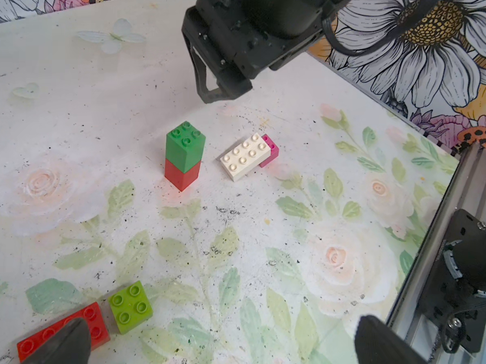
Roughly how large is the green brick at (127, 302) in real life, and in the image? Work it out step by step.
Physical size ≈ 3.3 cm
Edge pixels: (121, 290), (139, 324)
Size in the image = √((139 - 121)² + (324 - 290)²) = 38 px
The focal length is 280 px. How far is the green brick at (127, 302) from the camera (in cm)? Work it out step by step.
Distance = focal length · physical size / size in the image = 280 · 3.3 / 38 = 24.3 cm
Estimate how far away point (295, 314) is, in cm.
29.4
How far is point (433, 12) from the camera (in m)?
0.51
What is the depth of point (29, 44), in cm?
44.7
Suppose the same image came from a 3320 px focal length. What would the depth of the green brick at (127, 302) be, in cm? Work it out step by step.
Distance = focal length · physical size / size in the image = 3320 · 3.3 / 38 = 288.3 cm
